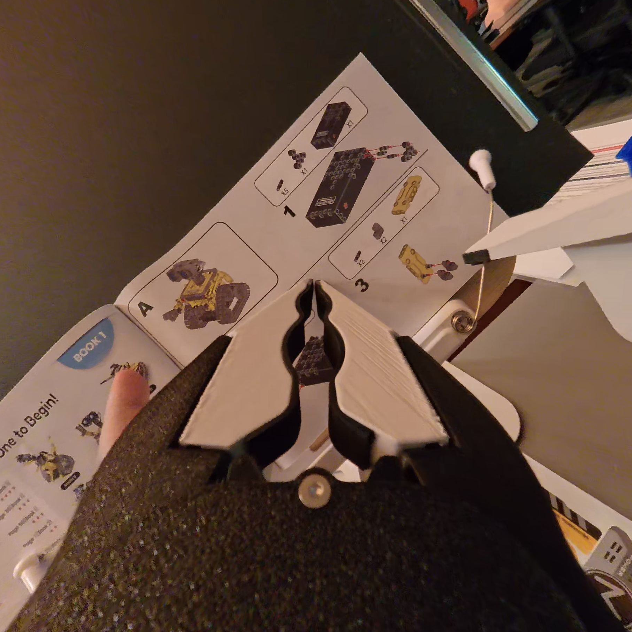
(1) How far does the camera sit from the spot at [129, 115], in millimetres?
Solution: 146 millimetres
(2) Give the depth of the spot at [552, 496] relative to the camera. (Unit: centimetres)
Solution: 18.3 centimetres
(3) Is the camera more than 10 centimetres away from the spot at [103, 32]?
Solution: yep
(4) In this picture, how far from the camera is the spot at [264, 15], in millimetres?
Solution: 148 millimetres
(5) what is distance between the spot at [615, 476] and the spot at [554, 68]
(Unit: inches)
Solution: 123.2 inches
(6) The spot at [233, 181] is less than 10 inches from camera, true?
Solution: yep
